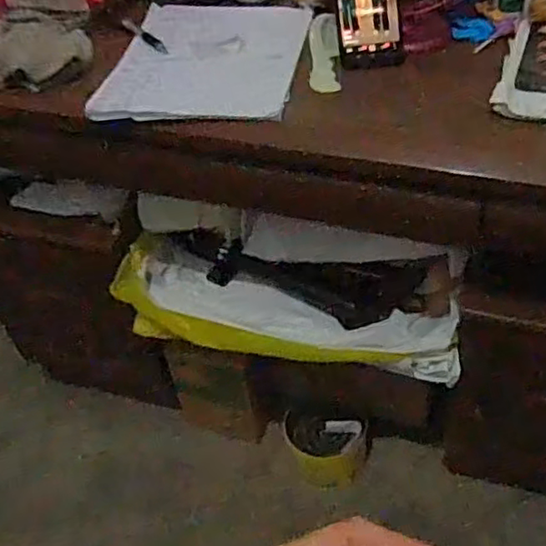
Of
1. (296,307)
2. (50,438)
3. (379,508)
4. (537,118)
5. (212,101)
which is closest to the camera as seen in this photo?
(537,118)

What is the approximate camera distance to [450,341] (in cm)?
81.5

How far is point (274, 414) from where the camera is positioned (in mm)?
1108

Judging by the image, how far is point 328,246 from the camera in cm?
89.8

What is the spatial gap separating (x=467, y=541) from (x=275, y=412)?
37.3 centimetres

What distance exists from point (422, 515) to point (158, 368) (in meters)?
0.507

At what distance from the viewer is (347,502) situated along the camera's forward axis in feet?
3.536

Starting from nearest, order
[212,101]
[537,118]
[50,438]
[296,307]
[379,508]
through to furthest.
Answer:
[537,118]
[212,101]
[296,307]
[379,508]
[50,438]

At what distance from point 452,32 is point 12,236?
0.746 m

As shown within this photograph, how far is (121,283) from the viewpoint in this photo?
0.954 meters

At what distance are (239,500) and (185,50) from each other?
750mm

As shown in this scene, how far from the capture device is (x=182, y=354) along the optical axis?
3.709 ft

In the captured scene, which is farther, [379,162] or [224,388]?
[224,388]

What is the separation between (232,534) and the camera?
3.755ft

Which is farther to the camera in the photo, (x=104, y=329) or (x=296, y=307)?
(x=104, y=329)

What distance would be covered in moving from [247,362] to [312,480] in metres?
0.224

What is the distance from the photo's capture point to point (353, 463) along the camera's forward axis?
1084 mm

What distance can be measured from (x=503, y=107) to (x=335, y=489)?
70.2 cm

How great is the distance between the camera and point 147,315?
94.6 cm

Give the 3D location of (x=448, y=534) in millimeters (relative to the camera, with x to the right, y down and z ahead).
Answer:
(283, 421, 1023)

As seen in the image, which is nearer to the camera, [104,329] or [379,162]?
[379,162]

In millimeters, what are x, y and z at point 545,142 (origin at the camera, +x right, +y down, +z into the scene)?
(280, -134, 633)

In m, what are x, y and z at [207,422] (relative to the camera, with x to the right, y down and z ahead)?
(-0.110, 0.262, 1.168)
